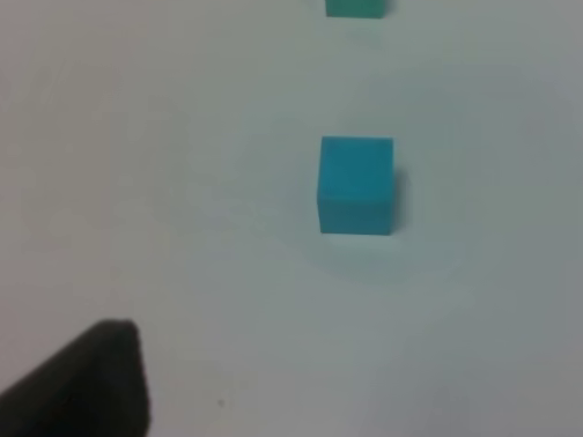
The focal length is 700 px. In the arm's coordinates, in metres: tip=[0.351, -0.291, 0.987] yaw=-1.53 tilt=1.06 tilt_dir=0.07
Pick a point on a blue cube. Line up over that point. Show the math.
Blue cube: pixel (355, 184)
Where the gripper would land: below the image
Error right in the image: about -0.010 m
Error up in the image: about 0.174 m
Image right, in the arm's axes = (cos(yaw), sin(yaw)) = (cos(-1.53), sin(-1.53)) = (0.041, -0.999)
Image up, in the arm's axes = (-sin(yaw), cos(yaw)) = (0.999, 0.041)
Move = error right * image right + error up * image up = -0.010 * (0.041, -0.999) + 0.174 * (0.999, 0.041) = (0.173, 0.017) m
Goal = tip + move = (0.351, -0.291) + (0.173, 0.017) = (0.524, -0.274) m
Length of the move = sqrt(0.173^2 + 0.017^2) = 0.174 m
Lined up before the move (within 0.02 m)? 0.174 >= 0.02, so no
